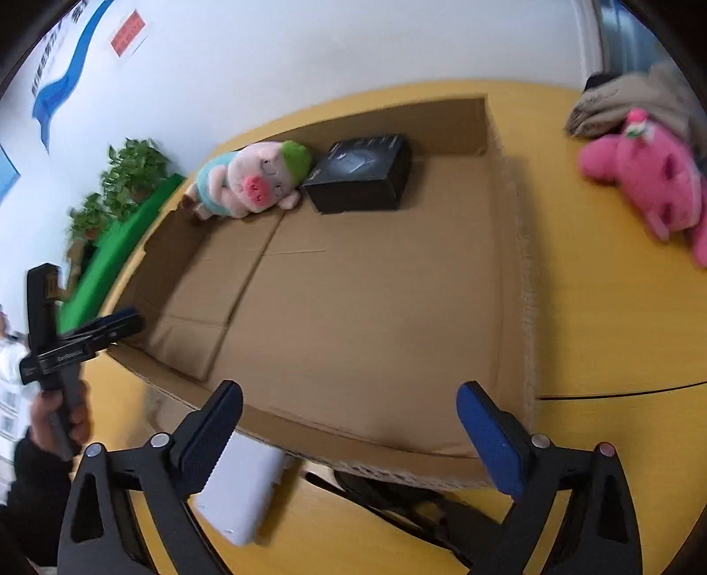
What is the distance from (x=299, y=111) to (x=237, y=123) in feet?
0.88

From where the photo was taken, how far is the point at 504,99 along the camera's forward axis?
37.6 cm

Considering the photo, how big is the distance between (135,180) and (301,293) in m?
1.21

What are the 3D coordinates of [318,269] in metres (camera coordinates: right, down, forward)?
(-0.030, -0.036, 0.263)

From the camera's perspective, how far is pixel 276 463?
6.31 inches

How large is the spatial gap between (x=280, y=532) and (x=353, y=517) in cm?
6.2

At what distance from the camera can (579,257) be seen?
17.5 centimetres

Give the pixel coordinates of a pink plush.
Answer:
[649,177]

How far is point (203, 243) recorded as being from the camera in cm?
38.7

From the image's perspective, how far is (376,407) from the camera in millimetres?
176

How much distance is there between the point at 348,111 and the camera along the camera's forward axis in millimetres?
541

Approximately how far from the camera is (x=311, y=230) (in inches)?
11.84

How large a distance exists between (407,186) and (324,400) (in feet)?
0.79

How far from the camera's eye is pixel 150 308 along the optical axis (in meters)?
0.32

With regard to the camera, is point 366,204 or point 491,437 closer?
point 491,437

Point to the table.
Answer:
(618, 319)

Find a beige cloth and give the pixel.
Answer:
(618, 102)

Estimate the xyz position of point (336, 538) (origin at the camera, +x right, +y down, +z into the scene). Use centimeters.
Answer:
(-1.0, 16.1, 13.7)

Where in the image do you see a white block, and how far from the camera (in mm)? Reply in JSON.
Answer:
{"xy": [241, 496], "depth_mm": 150}

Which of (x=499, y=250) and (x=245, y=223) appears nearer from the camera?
(x=499, y=250)

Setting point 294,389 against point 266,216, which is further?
point 266,216
